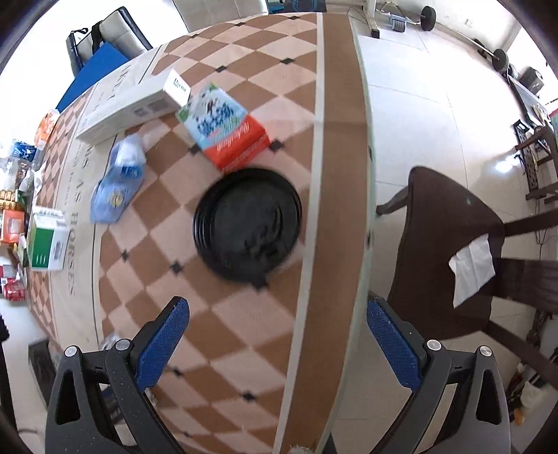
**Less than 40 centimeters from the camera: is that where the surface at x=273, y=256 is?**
Yes

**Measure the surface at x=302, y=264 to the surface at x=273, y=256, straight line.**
Estimated: 2.4 centimeters.

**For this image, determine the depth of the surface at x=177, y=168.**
The surface at x=177, y=168 sits about 20.2 centimeters away.

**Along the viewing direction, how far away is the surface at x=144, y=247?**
I'd estimate 20.5 centimeters.

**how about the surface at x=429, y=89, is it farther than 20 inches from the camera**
Yes

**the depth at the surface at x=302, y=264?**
Somewhere near 17.2 centimeters.

